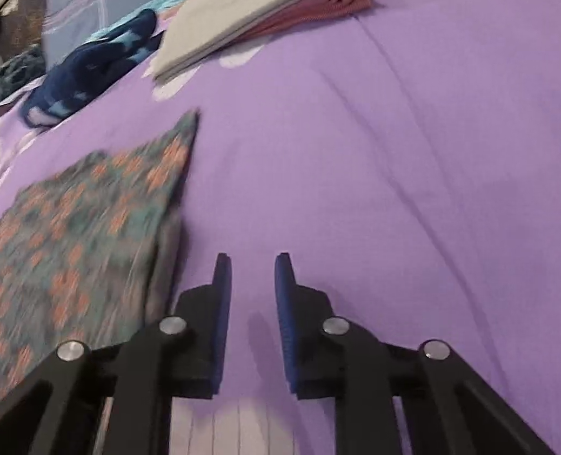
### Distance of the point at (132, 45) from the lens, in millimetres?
416mm.

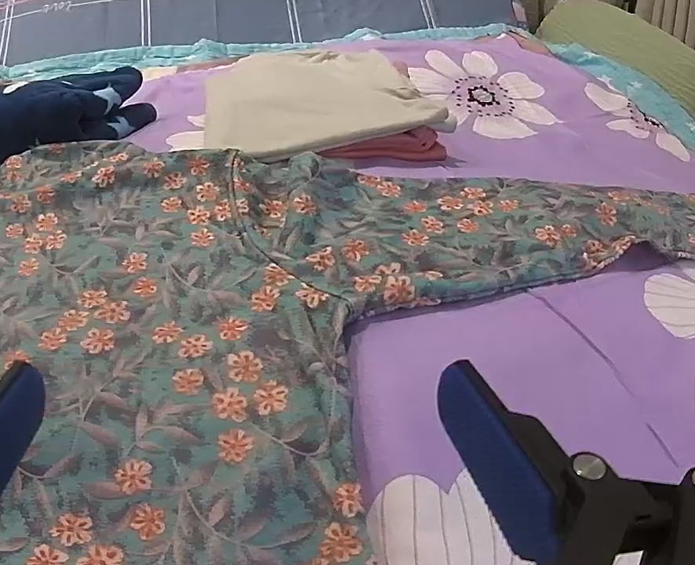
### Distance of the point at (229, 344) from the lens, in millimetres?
266mm.

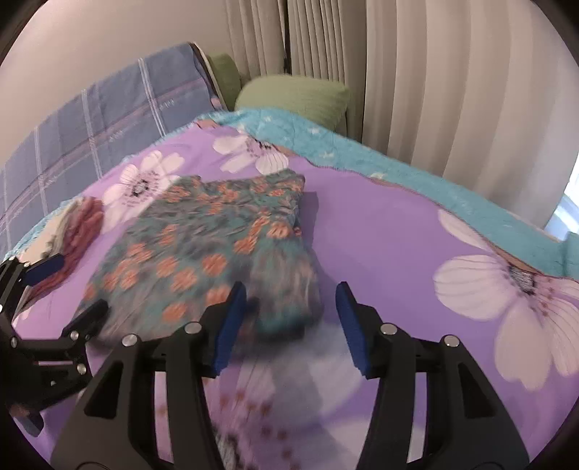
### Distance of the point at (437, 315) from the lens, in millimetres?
142mm.

